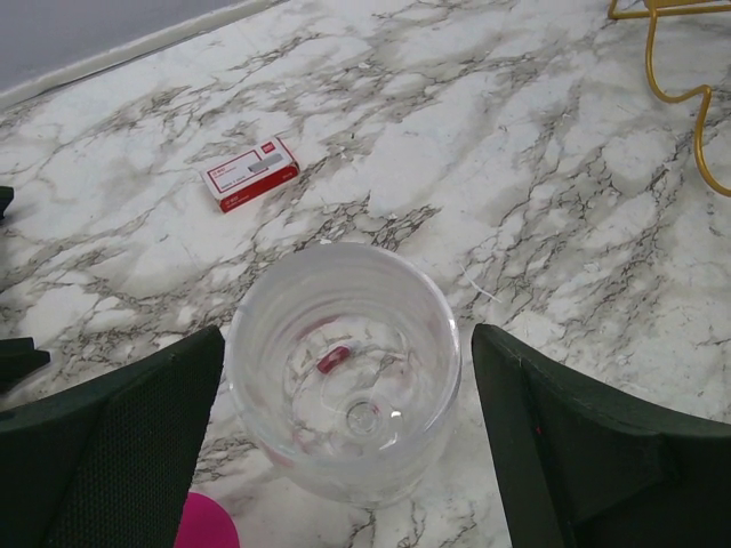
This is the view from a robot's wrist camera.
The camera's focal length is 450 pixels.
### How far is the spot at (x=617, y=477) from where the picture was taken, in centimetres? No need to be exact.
6

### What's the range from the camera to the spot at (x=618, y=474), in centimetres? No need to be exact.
6

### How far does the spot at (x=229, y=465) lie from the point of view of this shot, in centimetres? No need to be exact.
26

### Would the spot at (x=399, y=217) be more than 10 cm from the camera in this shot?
Yes.

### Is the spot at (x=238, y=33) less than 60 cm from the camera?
Yes.

